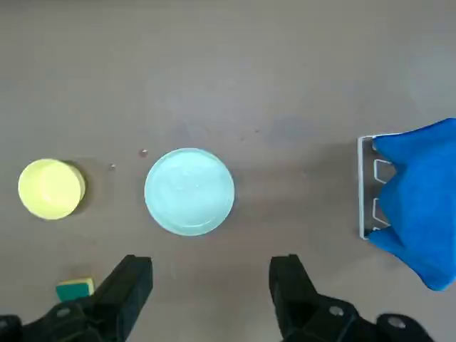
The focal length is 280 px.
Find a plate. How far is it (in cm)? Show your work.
Location: (190, 191)
Endpoints: (157, 160), (220, 223)
Size in the image = sqrt((220 - 157)^2 + (223 - 160)^2) = 89 px
Physical size: about 18.5 cm
Depth = focal length * physical size / size in the image = 280 * 18.5 / 89 = 58.2 cm
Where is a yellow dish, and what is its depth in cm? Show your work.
Location: (50, 188)
Endpoints: (51, 159), (51, 219)
Size in the image = 219 - 159 = 60 px
Physical size: about 12.1 cm
Depth = focal length * physical size / size in the image = 280 * 12.1 / 60 = 56.5 cm
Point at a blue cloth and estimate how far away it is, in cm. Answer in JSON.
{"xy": [420, 200], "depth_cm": 44.0}
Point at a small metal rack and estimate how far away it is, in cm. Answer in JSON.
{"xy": [367, 185], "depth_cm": 59.4}
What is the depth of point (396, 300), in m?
0.64
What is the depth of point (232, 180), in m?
0.57
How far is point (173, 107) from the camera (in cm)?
56.3
